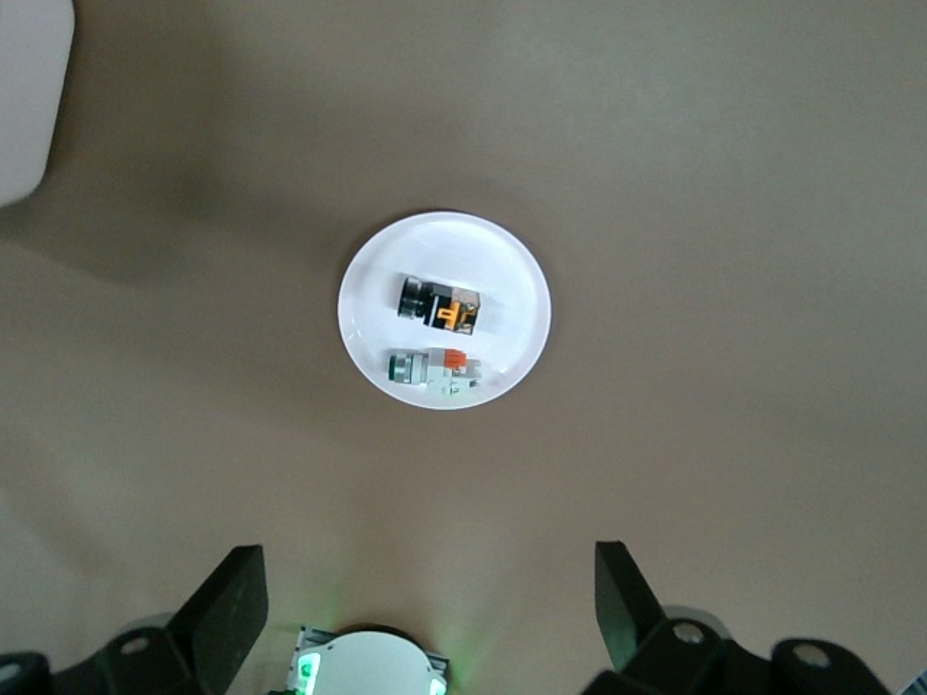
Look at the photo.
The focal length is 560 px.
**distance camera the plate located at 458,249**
47.4 cm

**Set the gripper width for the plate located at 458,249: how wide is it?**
18.4 cm

